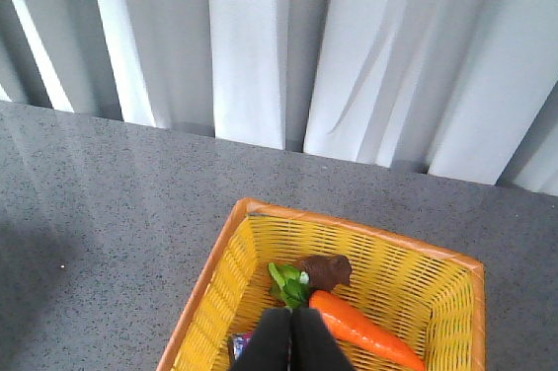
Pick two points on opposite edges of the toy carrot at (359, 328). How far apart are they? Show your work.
Actual size ~ 19.3 cm
Edges: (267, 268), (423, 370)
Apparent size = sqrt((423 - 267)**2 + (370 - 268)**2) = 186 px
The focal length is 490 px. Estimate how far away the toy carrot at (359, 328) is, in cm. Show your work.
Depth = focal length * actual size / apparent size = 490 * 19.3 / 186 = 50.8 cm
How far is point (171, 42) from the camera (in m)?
0.635
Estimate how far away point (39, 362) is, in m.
0.493
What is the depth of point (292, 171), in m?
0.680
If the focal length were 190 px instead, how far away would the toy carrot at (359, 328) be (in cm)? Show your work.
Depth = focal length * actual size / apparent size = 190 * 19.3 / 186 = 19.7 cm
